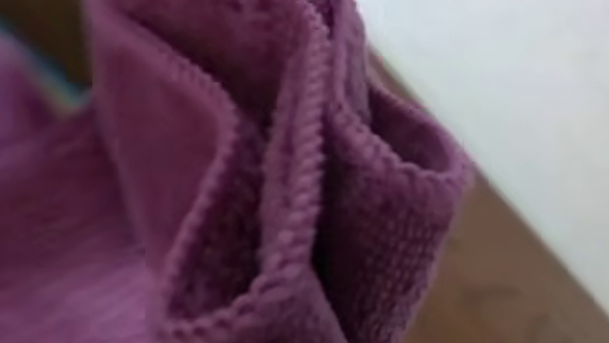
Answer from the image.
Has the spot at pixel [520, 211] got more than 40 cm of space between it and the camera? (yes/no)
yes
Has the spot at pixel [438, 23] got more than 57 cm of space between it and the camera? (yes/no)
no
Has the spot at pixel [545, 238] got more than 30 cm of space between it and the camera? (yes/no)
yes
Has the spot at pixel [596, 180] got more than 100 cm of space between it and the camera? (yes/no)
no
